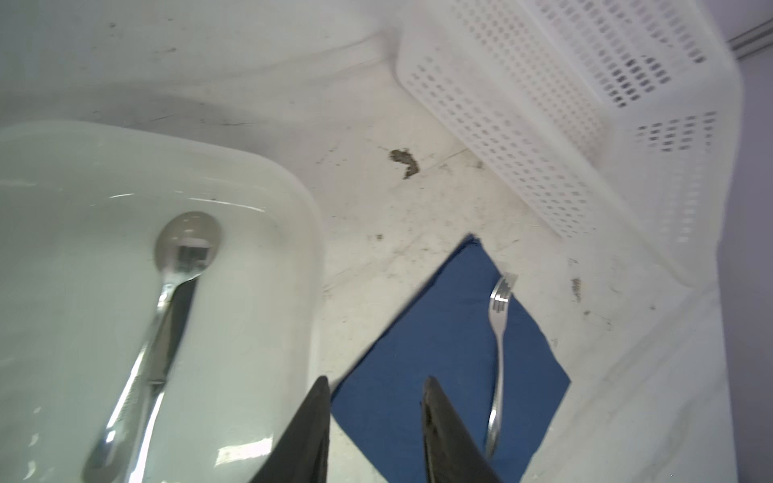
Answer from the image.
| jaws-to-spoon seen at (188,238) translation | Left: 133 mm, up: 1 mm, forward: 112 mm |
